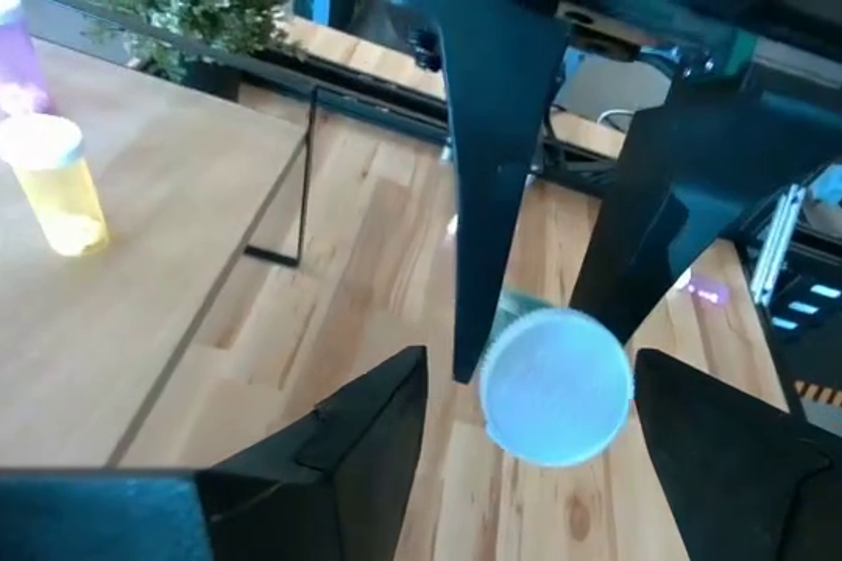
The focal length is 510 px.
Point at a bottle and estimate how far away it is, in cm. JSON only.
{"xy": [35, 139], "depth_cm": 19.4}
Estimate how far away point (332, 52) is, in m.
0.66
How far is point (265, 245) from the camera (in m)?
0.45
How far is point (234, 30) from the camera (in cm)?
41.8
